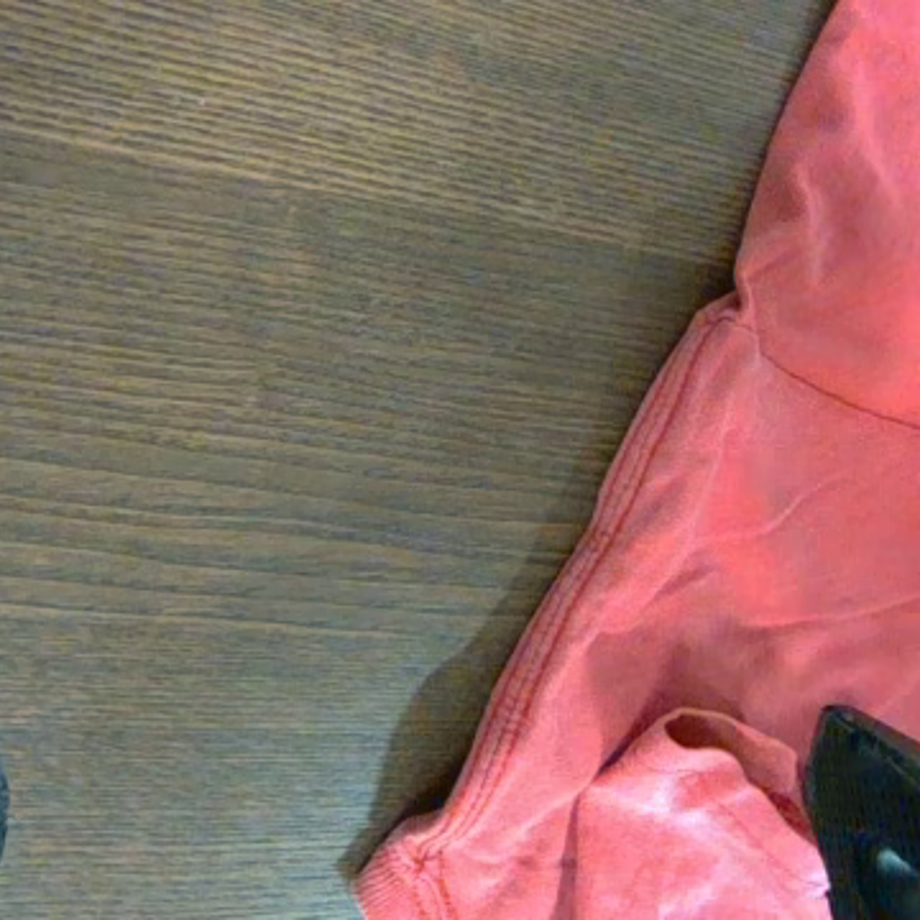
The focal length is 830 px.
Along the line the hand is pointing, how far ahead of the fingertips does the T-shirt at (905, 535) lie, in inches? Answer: I'd say 5.5in.
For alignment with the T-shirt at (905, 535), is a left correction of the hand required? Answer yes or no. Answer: no
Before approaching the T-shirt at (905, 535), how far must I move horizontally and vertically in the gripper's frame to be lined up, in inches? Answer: Shift 5.8in right and 2.2in down.
